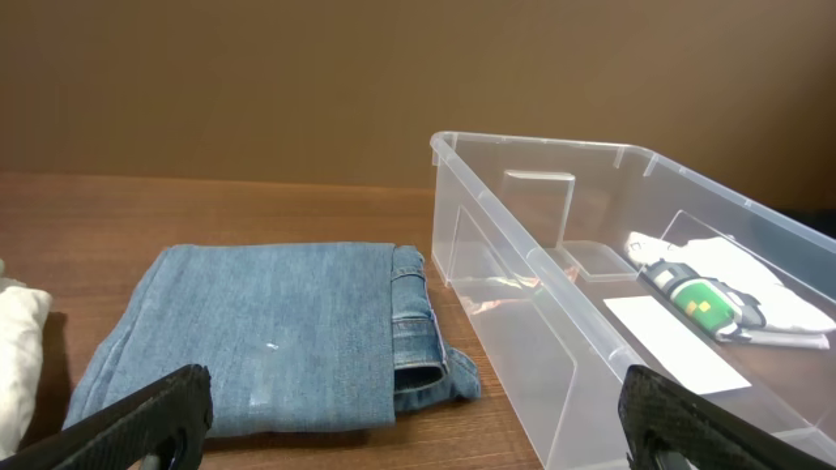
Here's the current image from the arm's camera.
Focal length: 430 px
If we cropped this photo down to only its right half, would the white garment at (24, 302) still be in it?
no
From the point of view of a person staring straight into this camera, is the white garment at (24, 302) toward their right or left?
right
